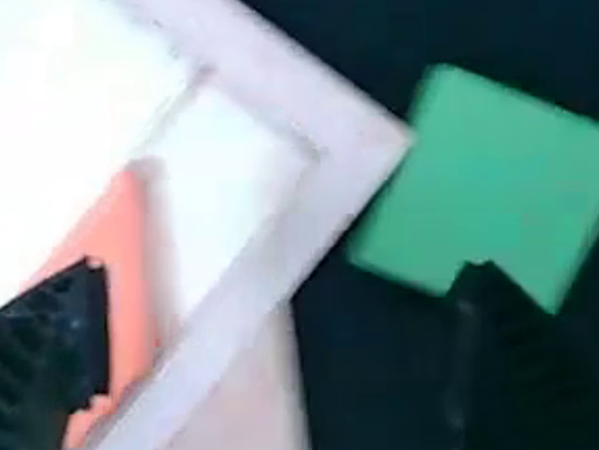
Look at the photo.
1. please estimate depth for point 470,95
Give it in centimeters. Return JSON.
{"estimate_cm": 15.9}
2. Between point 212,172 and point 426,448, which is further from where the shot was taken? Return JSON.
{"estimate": "point 426,448"}
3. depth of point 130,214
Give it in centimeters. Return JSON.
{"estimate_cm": 16.3}
